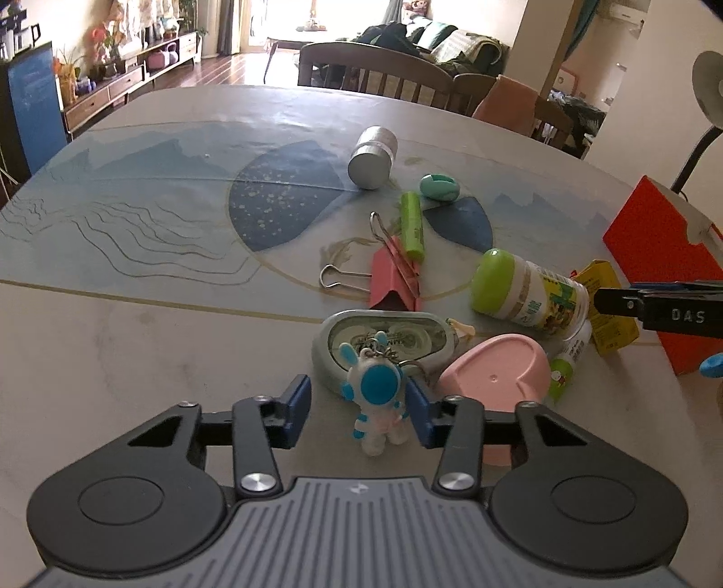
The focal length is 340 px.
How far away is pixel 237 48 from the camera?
338.1 cm

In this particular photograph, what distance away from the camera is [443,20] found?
8.051 feet

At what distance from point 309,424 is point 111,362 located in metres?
0.121

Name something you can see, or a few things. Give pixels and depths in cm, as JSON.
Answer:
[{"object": "table", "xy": [135, 343], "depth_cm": 16.7}, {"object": "correction-tape dispenser", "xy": [384, 343], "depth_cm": 15.2}, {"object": "pink heart-shaped dish", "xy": [492, 380], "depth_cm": 15.0}, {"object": "blue-and-white rabbit keychain", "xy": [375, 402], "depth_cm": 14.2}]

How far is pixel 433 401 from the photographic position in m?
0.102

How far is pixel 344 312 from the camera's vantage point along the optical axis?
0.615 ft

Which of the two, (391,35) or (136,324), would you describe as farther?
(391,35)

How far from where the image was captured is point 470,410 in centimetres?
9.0

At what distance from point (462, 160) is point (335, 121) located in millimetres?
171

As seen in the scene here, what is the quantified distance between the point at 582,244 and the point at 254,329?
0.353 metres

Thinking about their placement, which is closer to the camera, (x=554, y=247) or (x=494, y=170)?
(x=554, y=247)

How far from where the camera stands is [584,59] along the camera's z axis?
3.001 m

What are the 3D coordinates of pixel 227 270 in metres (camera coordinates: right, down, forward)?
(-0.087, -0.021, 0.213)

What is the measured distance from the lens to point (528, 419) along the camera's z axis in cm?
8.1

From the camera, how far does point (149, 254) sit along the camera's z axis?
21.0 centimetres

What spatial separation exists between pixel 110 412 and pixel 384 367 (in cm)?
14.7

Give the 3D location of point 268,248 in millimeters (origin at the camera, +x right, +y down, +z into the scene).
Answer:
(-63, -38, 232)

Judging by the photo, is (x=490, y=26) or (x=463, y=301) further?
(x=490, y=26)
